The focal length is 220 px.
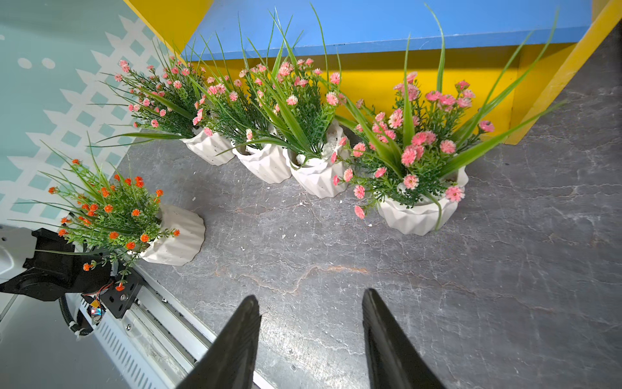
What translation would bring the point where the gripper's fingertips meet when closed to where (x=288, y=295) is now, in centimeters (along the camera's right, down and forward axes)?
(-2.5, 8.9, 20.9)

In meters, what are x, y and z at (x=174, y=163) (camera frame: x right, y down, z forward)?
(-0.308, -0.055, 0.510)

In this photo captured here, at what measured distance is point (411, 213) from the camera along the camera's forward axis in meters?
0.21

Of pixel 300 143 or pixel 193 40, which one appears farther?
pixel 193 40

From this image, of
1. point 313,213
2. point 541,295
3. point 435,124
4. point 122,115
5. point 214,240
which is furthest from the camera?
point 122,115

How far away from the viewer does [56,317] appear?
464 millimetres

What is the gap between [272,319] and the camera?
30.1cm

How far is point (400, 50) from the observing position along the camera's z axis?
0.719 ft

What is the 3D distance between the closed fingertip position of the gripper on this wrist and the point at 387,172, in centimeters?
12.1

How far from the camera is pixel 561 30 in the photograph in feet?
0.53

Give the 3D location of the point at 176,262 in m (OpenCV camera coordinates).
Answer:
(-0.221, 0.118, 0.372)

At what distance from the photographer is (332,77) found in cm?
18.6

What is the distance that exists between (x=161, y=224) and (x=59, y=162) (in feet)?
1.60

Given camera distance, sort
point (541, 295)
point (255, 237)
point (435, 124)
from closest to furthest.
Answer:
point (435, 124) → point (541, 295) → point (255, 237)

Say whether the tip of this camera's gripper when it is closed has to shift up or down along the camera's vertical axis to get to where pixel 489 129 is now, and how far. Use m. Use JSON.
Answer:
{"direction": "up", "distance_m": 0.088}

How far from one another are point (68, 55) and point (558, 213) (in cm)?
96.8

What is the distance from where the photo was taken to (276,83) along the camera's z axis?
0.689 ft

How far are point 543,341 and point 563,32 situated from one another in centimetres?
24.7

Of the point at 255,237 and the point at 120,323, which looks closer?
the point at 255,237

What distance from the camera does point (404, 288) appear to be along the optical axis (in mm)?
258

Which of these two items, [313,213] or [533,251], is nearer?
[533,251]

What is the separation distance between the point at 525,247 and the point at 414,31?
0.785 feet

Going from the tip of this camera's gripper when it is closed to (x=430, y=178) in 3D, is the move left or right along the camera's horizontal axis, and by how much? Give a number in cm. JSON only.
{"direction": "right", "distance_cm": 9.7}

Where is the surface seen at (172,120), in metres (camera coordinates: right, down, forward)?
(-0.209, -0.100, 0.341)

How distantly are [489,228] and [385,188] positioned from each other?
0.16 metres

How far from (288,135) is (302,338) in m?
0.24

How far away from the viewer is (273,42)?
28.9cm
